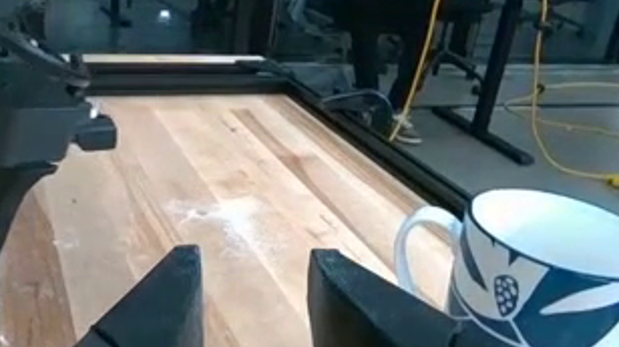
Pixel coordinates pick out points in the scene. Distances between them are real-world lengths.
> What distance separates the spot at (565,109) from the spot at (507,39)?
0.95 m
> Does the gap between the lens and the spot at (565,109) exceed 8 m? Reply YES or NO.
NO
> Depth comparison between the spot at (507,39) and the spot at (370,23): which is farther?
The spot at (507,39)
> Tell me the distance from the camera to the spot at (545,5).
3.35 m
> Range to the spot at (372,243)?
0.51 m
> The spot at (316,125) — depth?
0.74 m
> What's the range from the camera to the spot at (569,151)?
3.52 m
